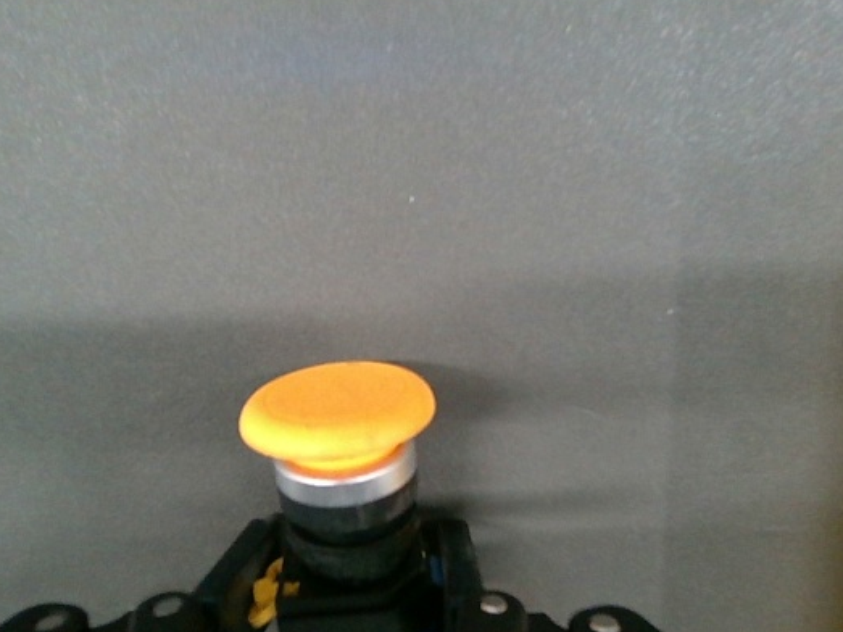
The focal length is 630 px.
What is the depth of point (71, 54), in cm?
13.8
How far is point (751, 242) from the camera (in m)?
0.141
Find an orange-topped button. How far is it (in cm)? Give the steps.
Position in the image: (334, 419)
Edge pixels: (240, 418), (431, 418)
Apparent size = 431 − 240 = 191 px
Real size ≈ 4.0 cm
Depth = focal length × real size / apparent size = 630 × 4.0 / 191 = 13.2 cm
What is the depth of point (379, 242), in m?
0.144
